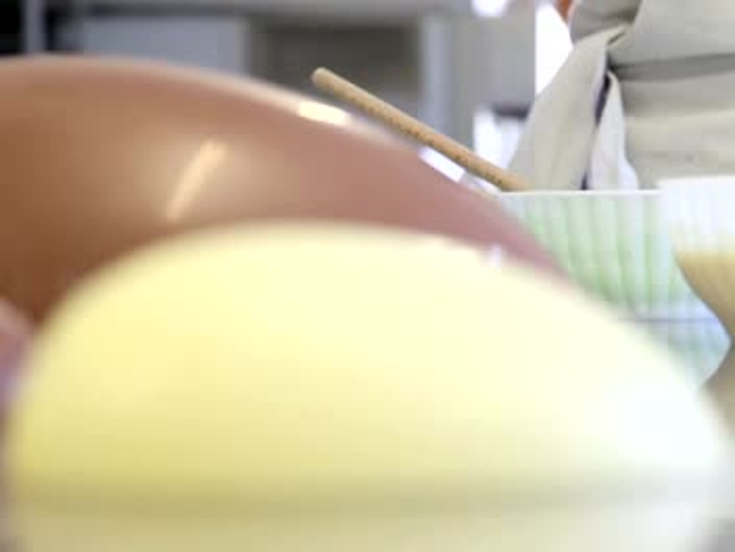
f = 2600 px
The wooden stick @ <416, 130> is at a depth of 1.9 meters.
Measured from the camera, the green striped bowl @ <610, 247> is 2.0 meters away.
